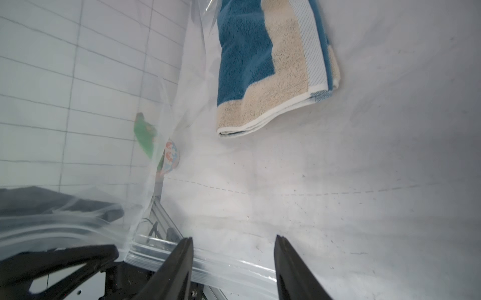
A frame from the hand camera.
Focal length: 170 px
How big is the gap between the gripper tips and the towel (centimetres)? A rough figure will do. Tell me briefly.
20 cm in a straight line.

